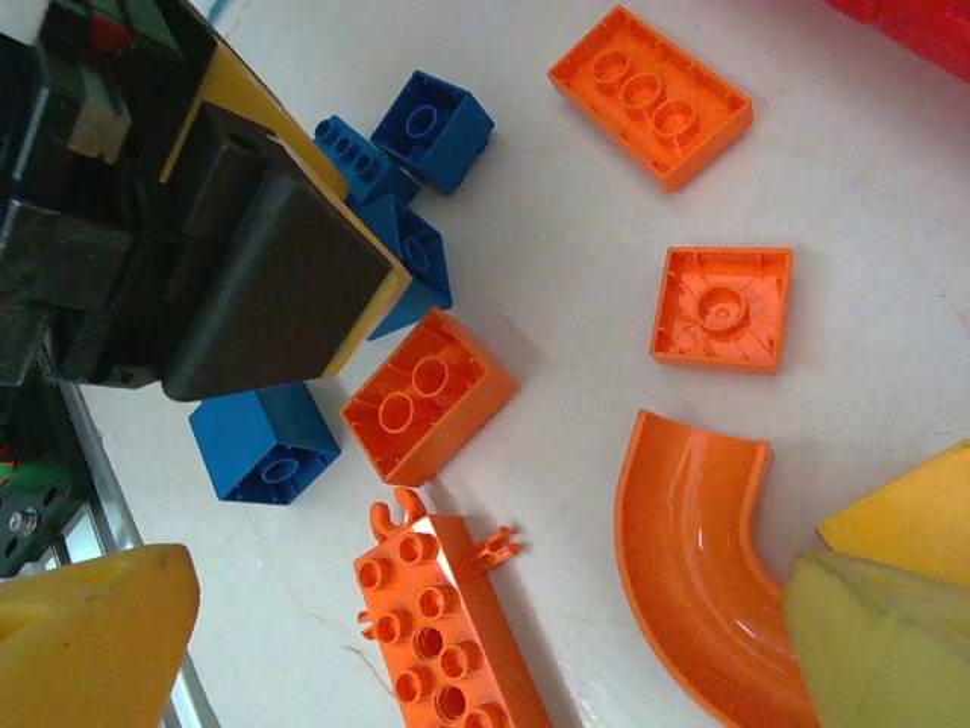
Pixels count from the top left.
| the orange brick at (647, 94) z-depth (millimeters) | 190 |
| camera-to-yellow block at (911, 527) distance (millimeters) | 110 |
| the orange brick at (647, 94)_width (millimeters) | 31 |
